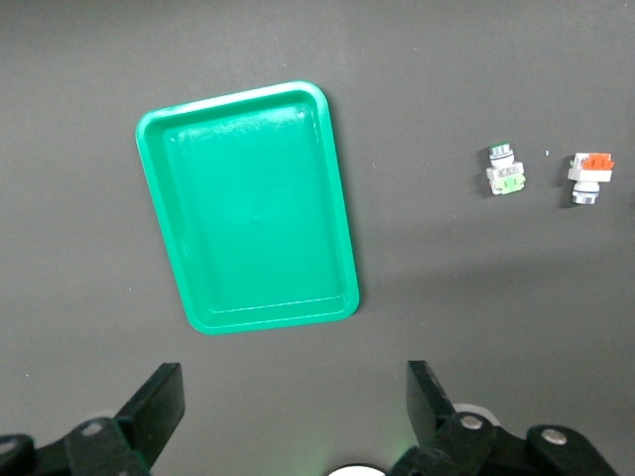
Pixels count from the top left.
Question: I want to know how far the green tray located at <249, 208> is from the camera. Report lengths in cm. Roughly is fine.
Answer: About 55 cm.

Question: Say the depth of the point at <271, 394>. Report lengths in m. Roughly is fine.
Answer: About 0.64 m.

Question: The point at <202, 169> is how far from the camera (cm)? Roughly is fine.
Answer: About 55 cm.

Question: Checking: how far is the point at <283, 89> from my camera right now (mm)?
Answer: About 491 mm.

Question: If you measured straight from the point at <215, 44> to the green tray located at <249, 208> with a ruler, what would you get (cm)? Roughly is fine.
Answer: About 22 cm.

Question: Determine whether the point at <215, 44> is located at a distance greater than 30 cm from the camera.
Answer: Yes.

